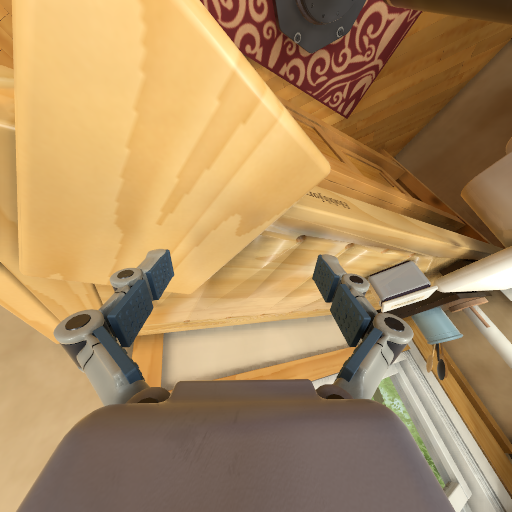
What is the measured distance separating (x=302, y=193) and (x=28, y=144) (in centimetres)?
17.9

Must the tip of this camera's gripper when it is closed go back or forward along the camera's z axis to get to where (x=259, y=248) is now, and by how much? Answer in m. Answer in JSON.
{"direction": "forward", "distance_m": 0.120}

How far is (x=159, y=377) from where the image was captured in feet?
1.427

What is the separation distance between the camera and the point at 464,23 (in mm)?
782

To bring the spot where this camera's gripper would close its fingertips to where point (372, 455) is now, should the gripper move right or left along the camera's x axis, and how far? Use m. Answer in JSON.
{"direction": "right", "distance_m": 0.031}

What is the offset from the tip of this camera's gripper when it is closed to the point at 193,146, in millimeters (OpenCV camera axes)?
(-32, -76, -22)

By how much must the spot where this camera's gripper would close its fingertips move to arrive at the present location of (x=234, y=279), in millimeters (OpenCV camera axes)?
(-29, 35, 181)

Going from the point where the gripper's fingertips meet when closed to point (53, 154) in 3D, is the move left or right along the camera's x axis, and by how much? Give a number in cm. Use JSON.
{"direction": "left", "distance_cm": 10.7}

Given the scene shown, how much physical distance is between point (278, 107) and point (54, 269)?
24.5cm

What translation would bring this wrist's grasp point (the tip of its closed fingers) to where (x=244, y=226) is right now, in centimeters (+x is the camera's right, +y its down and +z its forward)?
(-0.4, -3.6, 5.0)

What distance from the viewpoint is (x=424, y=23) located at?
756 mm

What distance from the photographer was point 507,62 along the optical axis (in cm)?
86.8

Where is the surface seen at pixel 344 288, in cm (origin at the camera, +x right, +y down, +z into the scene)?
(5.0, 1.8, 10.4)

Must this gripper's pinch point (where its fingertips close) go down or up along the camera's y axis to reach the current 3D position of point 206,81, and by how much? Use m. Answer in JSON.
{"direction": "up", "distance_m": 0.095}

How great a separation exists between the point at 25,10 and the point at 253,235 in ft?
0.568

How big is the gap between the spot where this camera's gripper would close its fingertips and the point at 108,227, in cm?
12.0

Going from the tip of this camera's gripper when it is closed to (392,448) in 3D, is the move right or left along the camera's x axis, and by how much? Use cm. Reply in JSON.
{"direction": "right", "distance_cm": 3.5}

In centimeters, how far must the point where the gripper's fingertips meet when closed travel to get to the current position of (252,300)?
30.2

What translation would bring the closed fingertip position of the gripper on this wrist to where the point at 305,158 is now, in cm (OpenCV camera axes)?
(4.6, -8.1, 0.2)

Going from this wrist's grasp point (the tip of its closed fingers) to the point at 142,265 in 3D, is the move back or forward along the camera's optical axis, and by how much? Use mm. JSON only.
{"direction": "back", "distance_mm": 29}
